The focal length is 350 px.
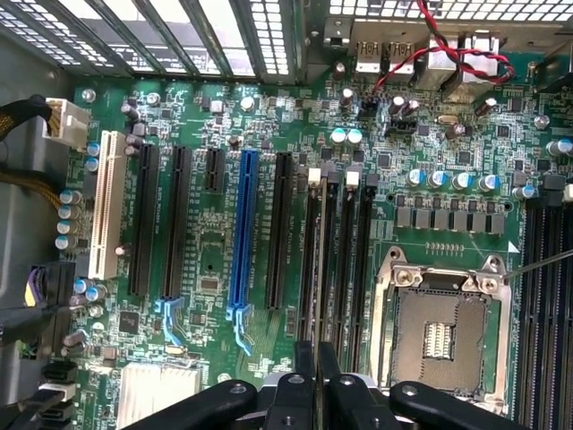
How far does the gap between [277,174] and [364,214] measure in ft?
0.18

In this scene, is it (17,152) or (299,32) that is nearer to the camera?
(299,32)

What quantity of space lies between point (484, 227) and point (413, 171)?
51 mm

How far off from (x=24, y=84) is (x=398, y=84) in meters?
0.21

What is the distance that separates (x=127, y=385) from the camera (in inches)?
8.07

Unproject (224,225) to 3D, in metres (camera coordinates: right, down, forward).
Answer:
(-0.037, 0.004, 0.213)

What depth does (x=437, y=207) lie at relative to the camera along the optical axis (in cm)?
20.4

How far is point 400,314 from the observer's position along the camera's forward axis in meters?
0.20

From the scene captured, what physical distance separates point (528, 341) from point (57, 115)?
29.1cm

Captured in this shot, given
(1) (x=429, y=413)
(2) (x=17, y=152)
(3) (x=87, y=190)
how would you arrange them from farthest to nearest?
(3) (x=87, y=190), (2) (x=17, y=152), (1) (x=429, y=413)

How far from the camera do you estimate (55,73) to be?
212 mm

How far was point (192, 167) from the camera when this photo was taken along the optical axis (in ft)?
0.70

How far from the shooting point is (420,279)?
20.1 centimetres

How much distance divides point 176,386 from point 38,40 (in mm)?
202

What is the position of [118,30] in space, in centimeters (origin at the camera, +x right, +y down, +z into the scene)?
(-8.0, -9.1, 16.7)

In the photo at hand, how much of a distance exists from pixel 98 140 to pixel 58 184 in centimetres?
3.7

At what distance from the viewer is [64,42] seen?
181mm

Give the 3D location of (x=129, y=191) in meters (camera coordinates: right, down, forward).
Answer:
(-0.096, -0.017, 0.216)

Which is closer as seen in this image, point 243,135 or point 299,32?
point 299,32

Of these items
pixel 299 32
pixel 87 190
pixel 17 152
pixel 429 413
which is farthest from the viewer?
pixel 87 190

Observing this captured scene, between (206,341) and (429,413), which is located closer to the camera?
(429,413)

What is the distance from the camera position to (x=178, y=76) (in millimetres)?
214

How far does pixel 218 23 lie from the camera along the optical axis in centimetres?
15.7
